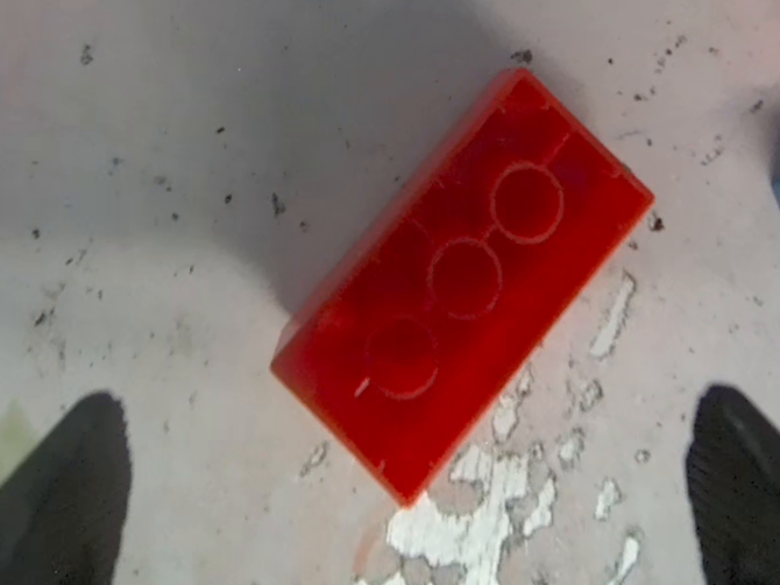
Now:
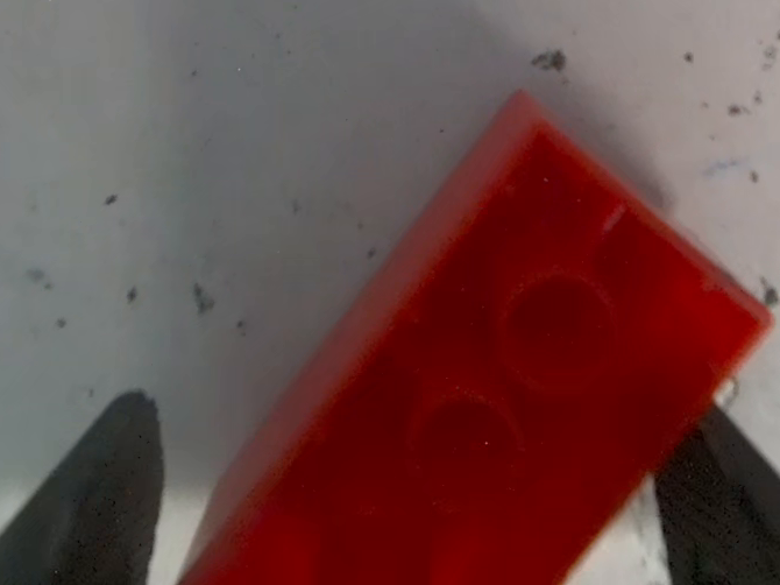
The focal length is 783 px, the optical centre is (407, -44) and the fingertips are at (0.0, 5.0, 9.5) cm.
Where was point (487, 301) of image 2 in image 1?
[484, 180]
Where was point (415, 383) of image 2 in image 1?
[435, 234]
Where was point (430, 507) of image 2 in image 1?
[441, 312]
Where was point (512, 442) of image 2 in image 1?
[495, 273]
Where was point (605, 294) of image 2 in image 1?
[557, 181]
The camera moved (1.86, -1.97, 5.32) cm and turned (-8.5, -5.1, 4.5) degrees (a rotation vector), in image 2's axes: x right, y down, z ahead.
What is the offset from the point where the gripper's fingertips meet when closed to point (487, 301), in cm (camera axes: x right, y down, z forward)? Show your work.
In image 1: (484, 180)
Lens distortion: small
Corrected for the turn = (484, 180) rotated by (8.5, 5.1, -4.5) degrees = (564, 52)
Parallax in y = 52 - 301 = -249 px
Pixels from centre = 52 - (-44) = 96 px
Depth = (focal length * move down - pixels from centre * move ahead) / parallax = (783 * (-1.97) - 96 * 5.32) / (-249) = (-1542.51 - 510.72) / (-249) = -2053.23 / (-249) = 8.2 cm
Right of the camera: about 0.8 cm
Down from the camera: about 3.4 cm
From the fingertips = (right, down, depth) - fingertips = (0.8, 3.4, 8.2) - (0.0, 5.0, 9.5) = (0.8, -1.6, -1.3) cm
If I closed now, would that point be between the fingertips? no
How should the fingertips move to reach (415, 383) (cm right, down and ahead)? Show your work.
In image 1: (435, 234)
Lens distortion: small
Corrected for the turn = (435, 234) rotated by (8.5, 5.1, -4.5) degrees = (519, 105)
Parallax in y = 105 - 383 = -278 px
Pixels from centre = 105 - (-44) = 149 px
Depth = (focal length * move down - pixels from centre * move ahead) / parallax = (783 * (-1.97) - 149 * 5.32) / (-278) = (-1542.51 - 792.68) / (-278) = -2335.19 / (-278) = 8.4 cm
Right of the camera: about 0.1 cm
Down from the camera: about 4.3 cm
From the fingertips = (right, down, depth) - fingertips = (0.1, 4.3, 8.4) - (0.0, 5.0, 9.5) = (0.1, -0.7, -1.1) cm
If I closed now, would that point be between the fingertips? maybe
